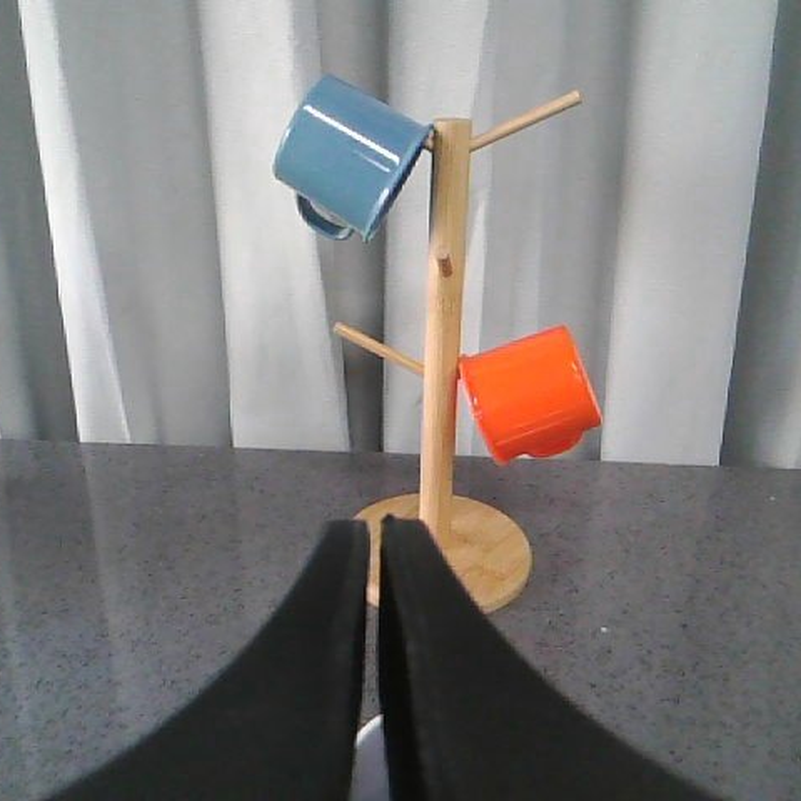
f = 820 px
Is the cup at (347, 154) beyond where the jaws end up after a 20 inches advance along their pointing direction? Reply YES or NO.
NO

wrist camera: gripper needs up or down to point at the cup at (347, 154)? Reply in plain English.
Shift up.

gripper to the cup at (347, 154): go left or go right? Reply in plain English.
For the cup at (347, 154), it's left.

